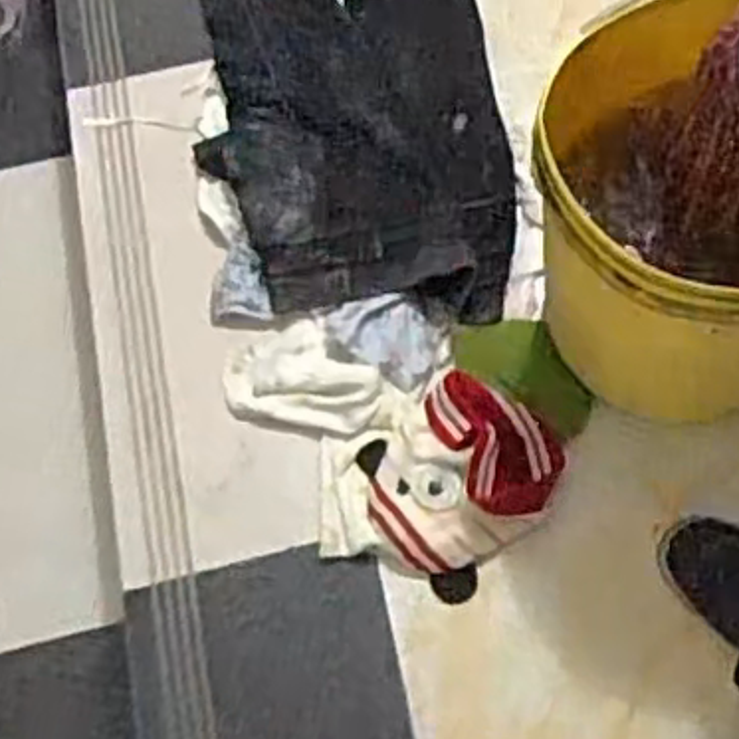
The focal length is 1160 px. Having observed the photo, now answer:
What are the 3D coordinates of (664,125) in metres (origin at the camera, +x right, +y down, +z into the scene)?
(0.264, -0.218, 0.999)

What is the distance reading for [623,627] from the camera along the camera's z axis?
1136 mm

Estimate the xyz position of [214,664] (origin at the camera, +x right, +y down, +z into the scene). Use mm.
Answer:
(-143, 273, 1161)

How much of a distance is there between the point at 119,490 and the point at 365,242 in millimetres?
371

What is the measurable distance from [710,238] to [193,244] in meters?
0.571

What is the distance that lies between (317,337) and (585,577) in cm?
36.5

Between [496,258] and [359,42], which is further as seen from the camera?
[359,42]

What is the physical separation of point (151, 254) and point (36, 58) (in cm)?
52.9

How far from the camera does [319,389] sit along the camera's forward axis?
1.228m

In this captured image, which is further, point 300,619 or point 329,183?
point 329,183

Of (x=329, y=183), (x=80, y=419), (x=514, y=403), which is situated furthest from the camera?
(x=80, y=419)

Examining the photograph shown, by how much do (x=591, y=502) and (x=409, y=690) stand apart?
247 mm

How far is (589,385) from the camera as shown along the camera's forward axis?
118.6 cm

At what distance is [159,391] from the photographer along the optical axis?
50.38 inches

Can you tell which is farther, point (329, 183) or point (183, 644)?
point (329, 183)

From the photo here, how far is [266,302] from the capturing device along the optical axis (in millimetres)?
1258

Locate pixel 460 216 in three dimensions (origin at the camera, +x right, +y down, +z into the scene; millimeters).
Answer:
(101, -170, 1265)

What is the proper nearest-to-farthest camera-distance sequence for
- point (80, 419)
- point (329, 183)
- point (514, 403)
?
point (514, 403), point (329, 183), point (80, 419)

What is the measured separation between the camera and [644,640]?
1.131 meters

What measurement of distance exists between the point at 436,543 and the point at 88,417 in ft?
1.769

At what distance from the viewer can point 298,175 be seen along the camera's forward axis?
1.305m

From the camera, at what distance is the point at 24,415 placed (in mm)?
1470

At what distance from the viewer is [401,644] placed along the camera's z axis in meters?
1.155
